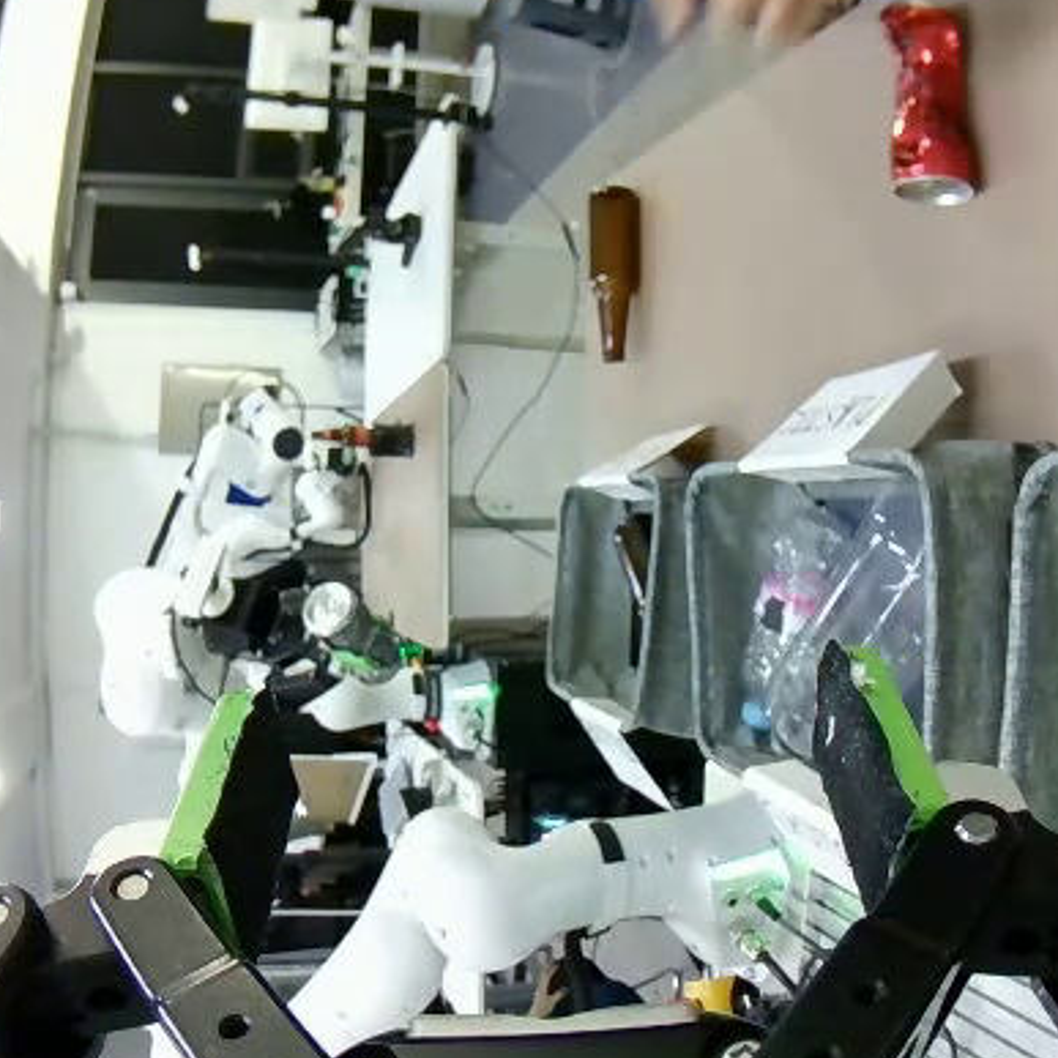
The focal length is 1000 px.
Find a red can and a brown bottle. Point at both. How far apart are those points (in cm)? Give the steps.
Red can: pixel (936, 168), depth: about 54.7 cm
Brown bottle: pixel (613, 209), depth: about 106.3 cm
Offset in the image plane: about 17.3 cm
Depth offset = 106.3 - 54.7 = 51.6 cm
Total distance = sqrt(offset in the image plane^2 + depth offset^2) = sqrt(17.3^2 + 51.6^2) = 54.4 cm
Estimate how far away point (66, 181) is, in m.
5.64
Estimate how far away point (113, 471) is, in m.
5.61
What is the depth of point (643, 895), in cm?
96.1
